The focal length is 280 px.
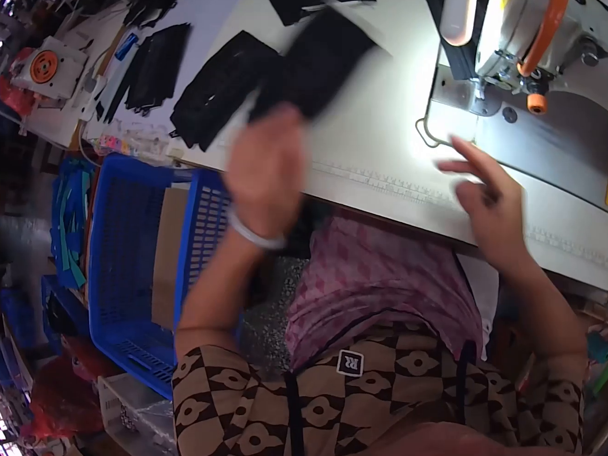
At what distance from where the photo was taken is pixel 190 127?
0.405 meters

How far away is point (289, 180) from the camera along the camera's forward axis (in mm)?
251

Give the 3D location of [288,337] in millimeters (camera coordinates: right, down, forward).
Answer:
(-33, 223, 550)

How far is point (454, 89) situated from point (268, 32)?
12.09 inches

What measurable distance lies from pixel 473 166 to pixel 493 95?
0.544 ft

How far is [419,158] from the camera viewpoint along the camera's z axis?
325mm

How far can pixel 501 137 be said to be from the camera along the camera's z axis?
0.953 feet

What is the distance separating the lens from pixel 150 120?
485 millimetres

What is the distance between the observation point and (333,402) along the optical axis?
0.223 metres

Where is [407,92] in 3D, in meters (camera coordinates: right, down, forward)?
(0.133, -0.177, 0.321)

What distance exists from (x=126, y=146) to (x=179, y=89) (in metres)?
0.174

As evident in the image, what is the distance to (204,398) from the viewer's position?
0.716ft

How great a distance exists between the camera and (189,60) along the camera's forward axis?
0.476 meters

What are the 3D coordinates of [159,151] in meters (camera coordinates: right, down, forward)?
(-0.278, -0.141, 0.476)

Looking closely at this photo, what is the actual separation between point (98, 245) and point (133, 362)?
1.245 ft

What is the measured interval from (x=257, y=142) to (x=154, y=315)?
95.4cm

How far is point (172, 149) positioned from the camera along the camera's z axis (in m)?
0.430
